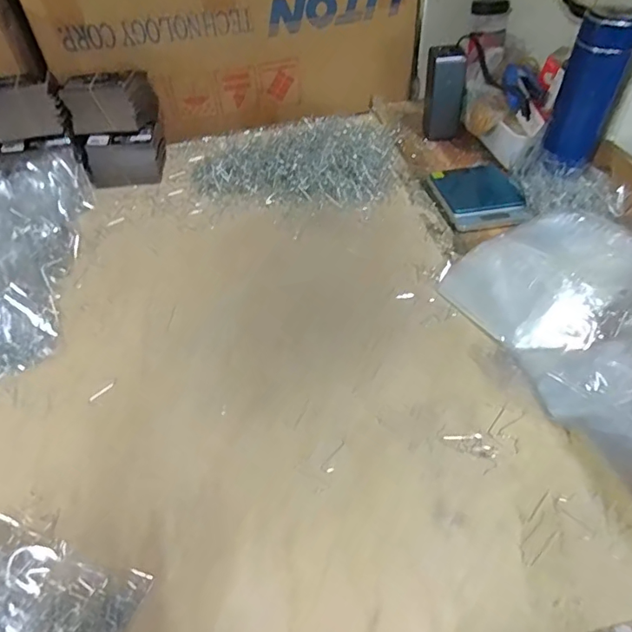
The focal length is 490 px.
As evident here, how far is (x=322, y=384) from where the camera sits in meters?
0.48

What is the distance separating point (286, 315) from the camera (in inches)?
21.69

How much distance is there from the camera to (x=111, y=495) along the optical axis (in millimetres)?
420

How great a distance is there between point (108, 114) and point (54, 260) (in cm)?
21.3

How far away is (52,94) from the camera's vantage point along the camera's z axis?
0.66 m

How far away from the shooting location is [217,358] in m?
0.51

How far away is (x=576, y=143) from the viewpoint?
2.015 ft

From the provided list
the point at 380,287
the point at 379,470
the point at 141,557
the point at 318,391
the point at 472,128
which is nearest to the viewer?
the point at 141,557

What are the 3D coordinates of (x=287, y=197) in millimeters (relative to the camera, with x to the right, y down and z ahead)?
(-40, -166, 689)

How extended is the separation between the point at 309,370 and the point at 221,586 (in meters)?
0.21

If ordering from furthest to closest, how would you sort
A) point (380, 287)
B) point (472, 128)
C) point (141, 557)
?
1. point (472, 128)
2. point (380, 287)
3. point (141, 557)

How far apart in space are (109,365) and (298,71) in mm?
552

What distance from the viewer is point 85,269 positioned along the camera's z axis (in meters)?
0.61

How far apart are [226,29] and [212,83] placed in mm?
84

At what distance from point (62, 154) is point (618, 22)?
0.70 meters

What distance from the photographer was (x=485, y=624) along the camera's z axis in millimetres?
346

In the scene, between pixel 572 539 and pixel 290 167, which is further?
pixel 290 167

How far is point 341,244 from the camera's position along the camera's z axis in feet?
2.04

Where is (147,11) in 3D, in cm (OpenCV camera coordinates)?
(-23.0, -41.5, 67.0)

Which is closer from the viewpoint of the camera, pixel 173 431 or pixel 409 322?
pixel 173 431

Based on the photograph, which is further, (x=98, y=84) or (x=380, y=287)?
(x=98, y=84)

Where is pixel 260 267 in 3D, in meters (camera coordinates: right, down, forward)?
(-0.068, -0.059, 0.602)

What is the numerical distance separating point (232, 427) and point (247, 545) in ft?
0.35
